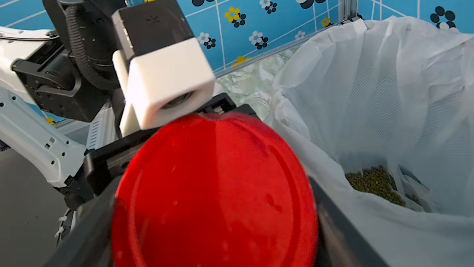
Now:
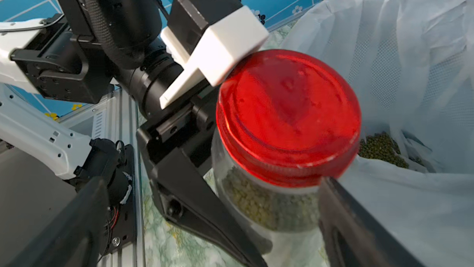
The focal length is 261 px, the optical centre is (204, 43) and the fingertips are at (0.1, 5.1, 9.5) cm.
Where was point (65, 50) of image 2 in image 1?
[64, 66]
